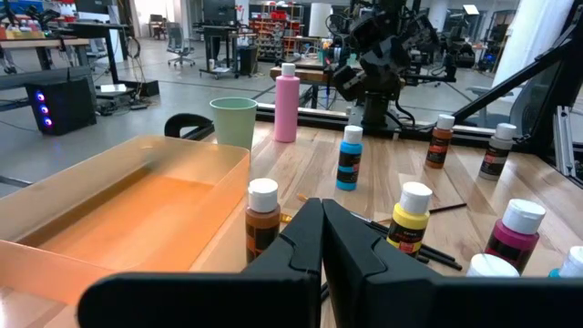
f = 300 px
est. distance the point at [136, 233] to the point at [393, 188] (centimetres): 36.0
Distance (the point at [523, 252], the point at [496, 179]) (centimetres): 32.6
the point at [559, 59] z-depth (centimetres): 67.6
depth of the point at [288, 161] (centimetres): 52.3
